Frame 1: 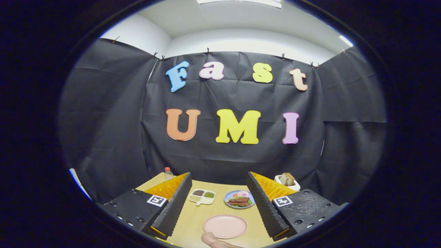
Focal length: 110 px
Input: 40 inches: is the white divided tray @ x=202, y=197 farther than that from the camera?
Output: no
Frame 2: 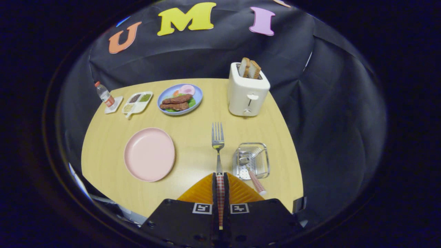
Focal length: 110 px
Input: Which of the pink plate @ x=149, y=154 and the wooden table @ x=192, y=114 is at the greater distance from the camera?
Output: wooden table
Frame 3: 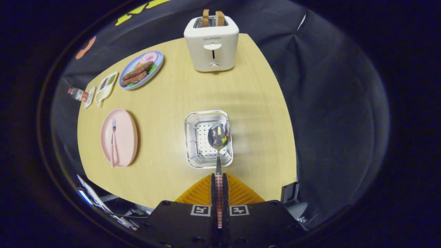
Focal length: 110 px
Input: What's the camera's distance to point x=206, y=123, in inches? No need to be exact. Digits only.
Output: 11
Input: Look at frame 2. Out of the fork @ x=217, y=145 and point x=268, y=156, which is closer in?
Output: fork @ x=217, y=145
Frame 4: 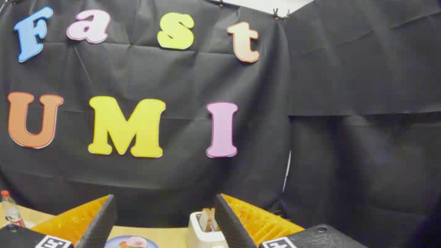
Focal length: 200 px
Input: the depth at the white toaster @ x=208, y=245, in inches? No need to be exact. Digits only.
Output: 20
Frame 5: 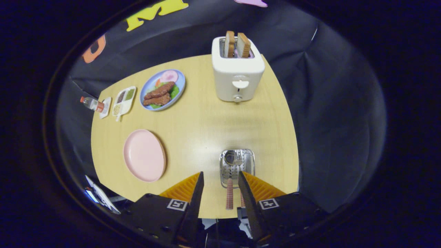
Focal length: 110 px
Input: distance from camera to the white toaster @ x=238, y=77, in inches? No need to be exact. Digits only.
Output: 9
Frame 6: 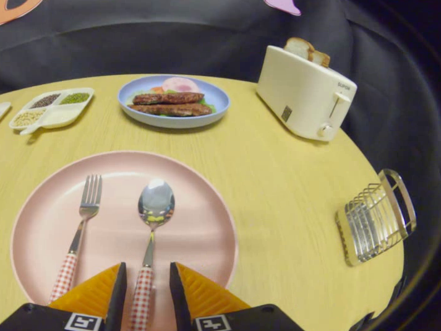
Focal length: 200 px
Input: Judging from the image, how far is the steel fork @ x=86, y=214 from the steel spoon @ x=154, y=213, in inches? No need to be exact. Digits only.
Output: 3
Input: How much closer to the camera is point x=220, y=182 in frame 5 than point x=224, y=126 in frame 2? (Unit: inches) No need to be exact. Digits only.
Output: 4
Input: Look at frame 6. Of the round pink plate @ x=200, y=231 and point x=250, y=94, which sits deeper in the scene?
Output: point x=250, y=94
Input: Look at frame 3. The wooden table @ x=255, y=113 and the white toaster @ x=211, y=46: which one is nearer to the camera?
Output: white toaster
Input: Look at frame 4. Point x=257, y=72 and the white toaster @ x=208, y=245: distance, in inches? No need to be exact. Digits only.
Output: 38
